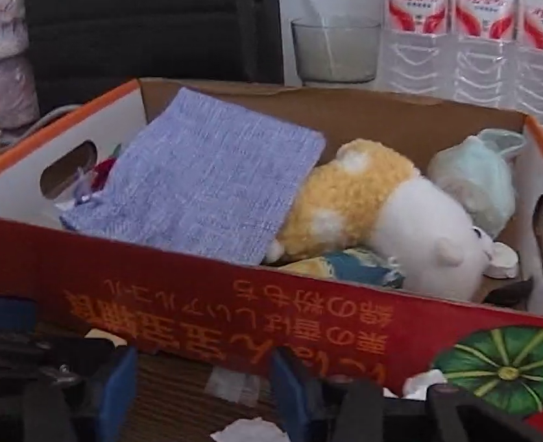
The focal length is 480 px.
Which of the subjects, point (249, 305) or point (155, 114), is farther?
point (155, 114)

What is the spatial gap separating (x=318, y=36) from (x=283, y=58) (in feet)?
0.315

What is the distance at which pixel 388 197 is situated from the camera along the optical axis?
26.1 cm

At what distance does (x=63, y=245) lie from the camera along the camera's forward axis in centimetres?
19.9

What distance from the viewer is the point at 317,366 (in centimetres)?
19.0

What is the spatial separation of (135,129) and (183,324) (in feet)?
0.830

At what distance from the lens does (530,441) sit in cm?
6.8

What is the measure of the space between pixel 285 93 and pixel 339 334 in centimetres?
24.3

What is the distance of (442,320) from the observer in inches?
6.17

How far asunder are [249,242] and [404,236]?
8.0 cm

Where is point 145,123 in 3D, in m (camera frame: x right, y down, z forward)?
(-0.112, -0.089, 0.421)

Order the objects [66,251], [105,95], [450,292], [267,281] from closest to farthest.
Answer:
1. [267,281]
2. [66,251]
3. [450,292]
4. [105,95]

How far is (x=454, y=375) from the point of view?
0.168m

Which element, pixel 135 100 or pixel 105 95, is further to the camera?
pixel 135 100

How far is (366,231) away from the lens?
0.264 m

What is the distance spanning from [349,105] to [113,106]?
0.189 m

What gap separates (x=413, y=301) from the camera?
6.14 inches

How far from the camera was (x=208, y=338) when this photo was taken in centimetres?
20.2

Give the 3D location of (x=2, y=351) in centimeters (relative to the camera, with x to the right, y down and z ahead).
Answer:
(-8.5, 4.2, 13.4)

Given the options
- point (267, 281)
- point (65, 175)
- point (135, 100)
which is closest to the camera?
point (267, 281)

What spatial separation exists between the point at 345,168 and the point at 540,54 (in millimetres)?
256

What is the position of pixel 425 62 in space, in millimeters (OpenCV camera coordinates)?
(144, -145, 413)

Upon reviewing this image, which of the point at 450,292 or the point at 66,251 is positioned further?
the point at 450,292
